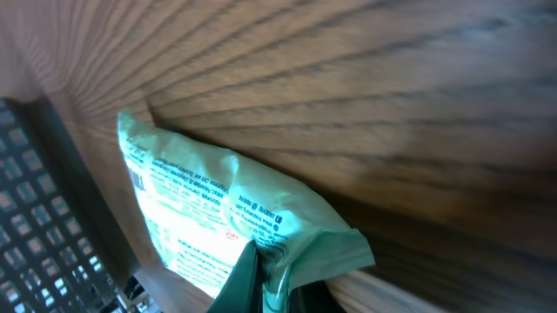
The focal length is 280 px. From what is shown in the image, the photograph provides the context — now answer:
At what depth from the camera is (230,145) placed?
110 mm

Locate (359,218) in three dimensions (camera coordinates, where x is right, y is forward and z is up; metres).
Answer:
(0.024, 0.079, -0.018)

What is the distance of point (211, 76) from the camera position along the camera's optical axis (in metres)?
0.100

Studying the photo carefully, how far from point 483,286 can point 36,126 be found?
1.628 ft

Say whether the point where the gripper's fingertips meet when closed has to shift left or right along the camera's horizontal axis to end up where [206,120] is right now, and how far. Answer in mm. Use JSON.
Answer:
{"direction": "left", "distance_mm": 28}

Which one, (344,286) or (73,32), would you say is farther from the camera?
(73,32)

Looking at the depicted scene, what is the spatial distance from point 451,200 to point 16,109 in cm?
49.5

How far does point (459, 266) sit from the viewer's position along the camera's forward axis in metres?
0.064

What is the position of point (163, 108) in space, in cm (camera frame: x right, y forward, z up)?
(-5.5, 13.8, 2.3)

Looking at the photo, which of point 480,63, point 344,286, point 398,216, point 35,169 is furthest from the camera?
point 35,169

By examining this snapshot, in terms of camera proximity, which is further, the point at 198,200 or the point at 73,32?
the point at 73,32

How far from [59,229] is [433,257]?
493 mm

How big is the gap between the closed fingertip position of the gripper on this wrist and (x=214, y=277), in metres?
0.041

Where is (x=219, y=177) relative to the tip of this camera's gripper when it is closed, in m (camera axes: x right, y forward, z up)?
(-0.020, 0.005, 0.027)

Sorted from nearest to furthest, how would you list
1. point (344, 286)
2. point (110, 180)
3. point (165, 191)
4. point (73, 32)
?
point (344, 286) → point (165, 191) → point (73, 32) → point (110, 180)

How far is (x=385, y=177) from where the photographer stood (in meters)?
0.068

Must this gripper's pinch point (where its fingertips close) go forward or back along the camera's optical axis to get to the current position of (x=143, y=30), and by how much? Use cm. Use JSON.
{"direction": "forward", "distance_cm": 2.5}

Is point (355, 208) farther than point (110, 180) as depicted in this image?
No

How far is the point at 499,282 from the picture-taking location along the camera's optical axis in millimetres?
59

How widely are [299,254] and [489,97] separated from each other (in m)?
0.057

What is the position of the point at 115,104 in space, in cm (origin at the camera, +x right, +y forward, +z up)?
(-10.9, 19.0, 3.4)

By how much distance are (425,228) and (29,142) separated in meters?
0.480

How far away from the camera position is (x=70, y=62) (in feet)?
0.736

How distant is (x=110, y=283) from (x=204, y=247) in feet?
1.490

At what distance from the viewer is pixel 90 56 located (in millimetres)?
182

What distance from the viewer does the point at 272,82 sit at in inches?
3.16

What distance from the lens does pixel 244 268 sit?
0.242 ft
